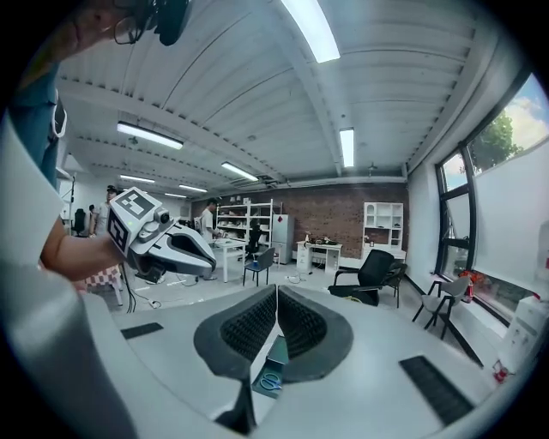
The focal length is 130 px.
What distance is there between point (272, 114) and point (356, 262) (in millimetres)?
4588

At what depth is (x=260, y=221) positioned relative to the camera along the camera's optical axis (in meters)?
5.46

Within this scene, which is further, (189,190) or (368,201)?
(189,190)

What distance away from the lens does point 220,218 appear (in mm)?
6360

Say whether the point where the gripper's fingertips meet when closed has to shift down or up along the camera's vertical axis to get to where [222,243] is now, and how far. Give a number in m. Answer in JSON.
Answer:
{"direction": "down", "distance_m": 0.476}

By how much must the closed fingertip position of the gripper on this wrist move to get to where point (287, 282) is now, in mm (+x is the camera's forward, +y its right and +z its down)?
(2950, 316, 1461)

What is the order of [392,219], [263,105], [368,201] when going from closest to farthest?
[263,105], [392,219], [368,201]

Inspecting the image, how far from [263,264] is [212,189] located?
19.573 ft

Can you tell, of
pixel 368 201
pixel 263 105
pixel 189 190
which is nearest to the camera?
pixel 263 105

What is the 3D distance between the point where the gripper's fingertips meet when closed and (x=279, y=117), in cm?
276.2

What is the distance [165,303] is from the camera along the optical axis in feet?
5.45

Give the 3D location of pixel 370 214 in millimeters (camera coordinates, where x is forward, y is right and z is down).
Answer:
(3372, 2824, -212)

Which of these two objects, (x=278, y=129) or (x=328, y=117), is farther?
(x=278, y=129)

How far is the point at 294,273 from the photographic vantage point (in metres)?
3.63

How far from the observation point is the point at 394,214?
3.05 metres

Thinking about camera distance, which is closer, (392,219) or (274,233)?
(392,219)

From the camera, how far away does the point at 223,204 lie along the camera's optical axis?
6826 millimetres

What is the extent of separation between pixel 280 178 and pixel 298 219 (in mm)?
1754

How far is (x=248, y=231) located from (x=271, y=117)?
13.666ft

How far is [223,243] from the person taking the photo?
9.703 feet

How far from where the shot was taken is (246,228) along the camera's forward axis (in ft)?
17.44

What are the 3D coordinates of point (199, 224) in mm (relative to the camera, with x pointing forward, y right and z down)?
(2815, -1794, 56)

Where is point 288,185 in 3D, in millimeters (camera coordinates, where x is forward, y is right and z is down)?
(4755, 497, -1361)

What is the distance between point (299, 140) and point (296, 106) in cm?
97.1

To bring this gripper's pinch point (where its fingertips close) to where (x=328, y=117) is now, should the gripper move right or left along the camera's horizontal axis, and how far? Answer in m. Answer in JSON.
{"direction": "right", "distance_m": 0.955}

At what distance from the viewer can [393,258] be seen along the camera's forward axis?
3.941ft

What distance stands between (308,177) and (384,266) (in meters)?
4.32
